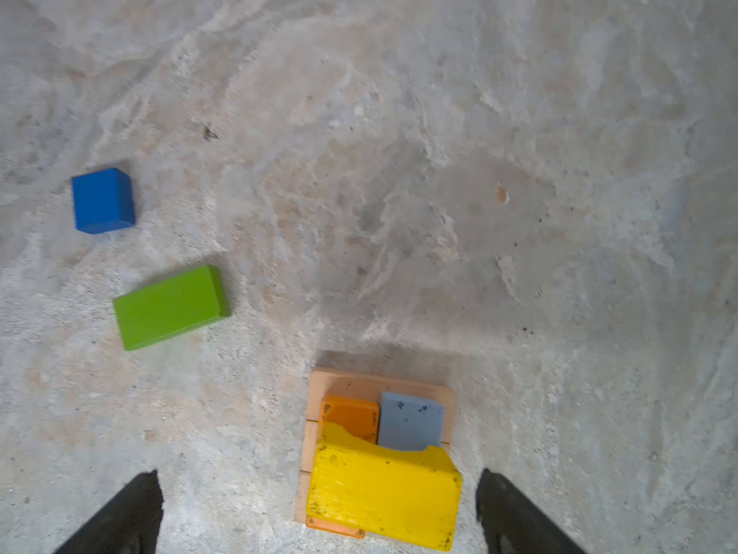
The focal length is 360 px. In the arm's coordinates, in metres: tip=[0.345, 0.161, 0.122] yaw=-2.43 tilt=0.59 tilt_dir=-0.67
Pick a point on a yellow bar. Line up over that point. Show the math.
Yellow bar: pixel (381, 493)
Where the gripper would land: (330, 431)
Offset right in the picture ≈ 0.021 m
Offset up in the picture ≈ -0.020 m
Picture right, in the arm's axes = (cos(yaw), sin(yaw)) = (cos(-2.43), sin(-2.43)) = (-0.757, -0.653)
Picture up, in the arm's axes = (-sin(yaw), cos(yaw)) = (0.653, -0.757)
Move = offset right × picture right + offset up × picture up = 0.021 × (-0.757, -0.653) + (-0.020) × (0.653, -0.757) = (-0.029, 0.001) m
Target = tip + move = (0.345, 0.161) + (-0.029, 0.001) = (0.316, 0.162) m
Length of the move = √((-0.029)² + 0.001²) = 0.029 m
Lined up before moving (within 0.02 m)? 0.029 ≥ 0.02, so no
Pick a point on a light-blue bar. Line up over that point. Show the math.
Light-blue bar: pixel (412, 421)
Where the gripper would land: (330, 431)
Offset right in the picture ≈ 0.037 m
Offset up in the picture ≈ 0.000 m
Picture right, in the arm's axes = (cos(yaw), sin(yaw)) = (cos(-2.43), sin(-2.43)) = (-0.757, -0.653)
Picture up, in the arm's axes = (-sin(yaw), cos(yaw)) = (0.653, -0.757)
Move = offset right × picture right + offset up × picture up = 0.037 × (-0.757, -0.653) + 0.000 × (0.653, -0.757) = (-0.028, -0.024) m
Target = tip + move = (0.345, 0.161) + (-0.028, -0.024) = (0.317, 0.137) m
Length of the move = √((-0.028)² + (-0.024)²) = 0.037 m
Lined up before moving (within 0.02 m)? 0.037 ≥ 0.02, so no
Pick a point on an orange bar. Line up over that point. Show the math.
Orange bar: pixel (352, 416)
Where the gripper would land: (330, 431)
Offset right in the picture ≈ 0.008 m
Offset up in the picture ≈ 0.001 m
Picture right, in the arm's axes = (cos(yaw), sin(yaw)) = (cos(-2.43), sin(-2.43)) = (-0.757, -0.653)
Picture up, in the arm's axes = (-sin(yaw), cos(yaw)) = (0.653, -0.757)
Move = offset right × picture right + offset up × picture up = 0.008 × (-0.757, -0.653) + 0.001 × (0.653, -0.757) = (-0.005, -0.006) m
Target = tip + move = (0.345, 0.161) + (-0.005, -0.006) = (0.340, 0.155) m
Length of the move = √((-0.005)² + (-0.006)²) = 0.008 m
Lined up before moving (within 0.02 m)? 0.008 < 0.02, so yes
